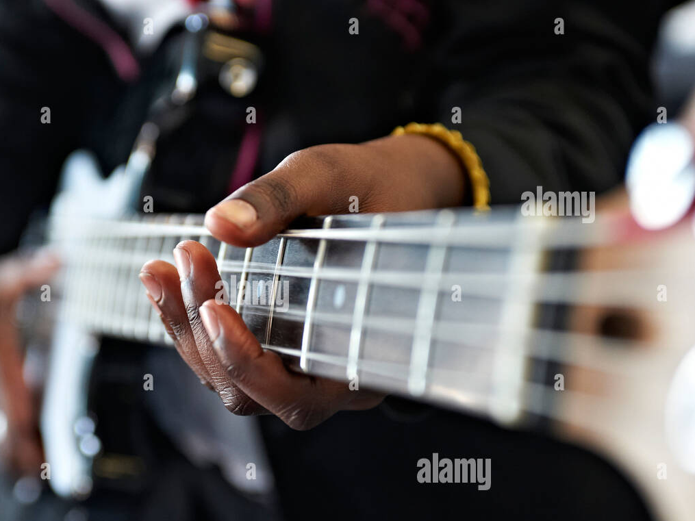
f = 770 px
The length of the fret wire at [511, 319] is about 5.2 centimeters.
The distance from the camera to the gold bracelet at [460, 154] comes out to 29.5 centimeters.
